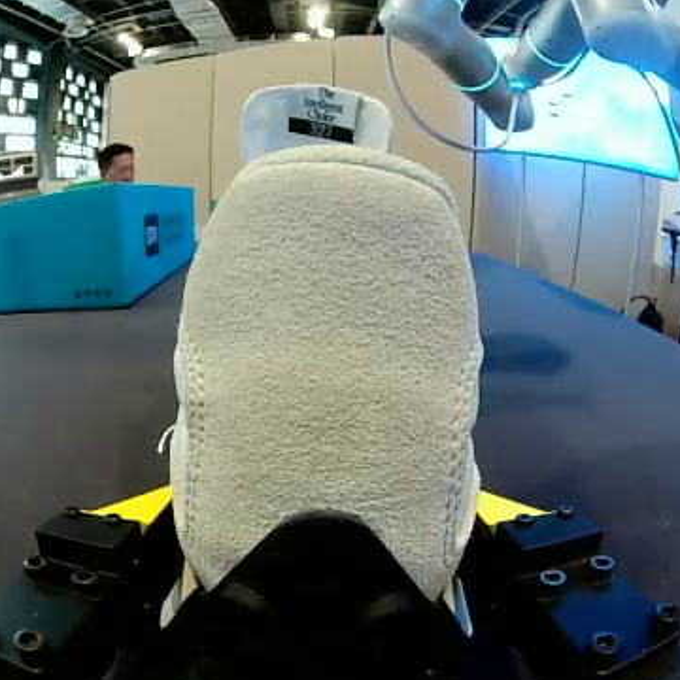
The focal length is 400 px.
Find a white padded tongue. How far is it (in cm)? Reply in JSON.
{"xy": [327, 357], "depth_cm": 7.2}
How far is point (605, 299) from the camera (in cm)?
224.4
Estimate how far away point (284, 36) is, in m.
5.207
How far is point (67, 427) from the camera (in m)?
0.190
